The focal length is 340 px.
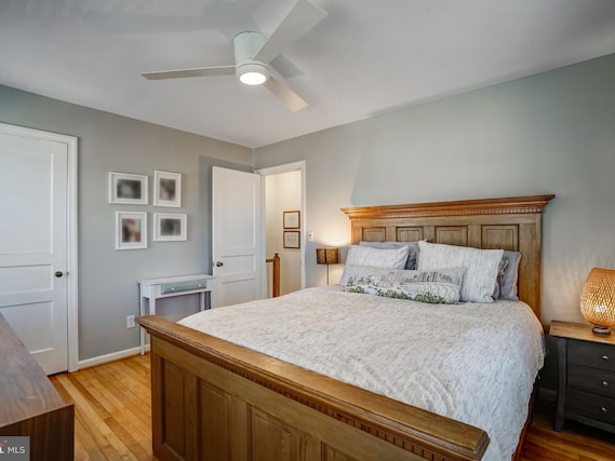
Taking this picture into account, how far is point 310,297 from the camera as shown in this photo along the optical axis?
8.28ft

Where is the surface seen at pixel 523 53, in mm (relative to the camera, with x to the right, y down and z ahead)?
(1466, -1204, 2335)

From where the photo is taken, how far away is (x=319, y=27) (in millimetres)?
1987

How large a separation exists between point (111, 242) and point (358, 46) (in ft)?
9.41

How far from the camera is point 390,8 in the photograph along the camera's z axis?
1.83 m

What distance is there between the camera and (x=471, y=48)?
2.25 meters

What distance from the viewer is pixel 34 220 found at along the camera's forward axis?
2.87 m

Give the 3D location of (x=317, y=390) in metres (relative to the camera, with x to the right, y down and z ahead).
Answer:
(0.03, 0.51, 1.08)

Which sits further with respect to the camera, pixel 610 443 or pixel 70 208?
pixel 70 208

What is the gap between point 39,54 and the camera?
7.33ft

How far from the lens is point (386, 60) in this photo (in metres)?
2.40

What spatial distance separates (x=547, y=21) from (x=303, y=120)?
2.19m

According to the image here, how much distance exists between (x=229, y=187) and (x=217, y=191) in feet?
0.67

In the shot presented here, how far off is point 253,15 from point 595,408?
3.08m

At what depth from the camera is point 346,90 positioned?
2881mm

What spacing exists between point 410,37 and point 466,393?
6.56 ft

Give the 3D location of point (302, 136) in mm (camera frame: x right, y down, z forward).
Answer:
(-69, -1156, 4168)

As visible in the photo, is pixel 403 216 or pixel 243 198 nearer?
pixel 403 216

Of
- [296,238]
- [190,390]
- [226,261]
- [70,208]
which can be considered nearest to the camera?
[190,390]

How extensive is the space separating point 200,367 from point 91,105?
9.37ft

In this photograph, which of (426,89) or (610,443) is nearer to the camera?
(610,443)

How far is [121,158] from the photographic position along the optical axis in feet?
11.2

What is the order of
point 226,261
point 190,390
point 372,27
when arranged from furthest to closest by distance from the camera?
1. point 226,261
2. point 372,27
3. point 190,390
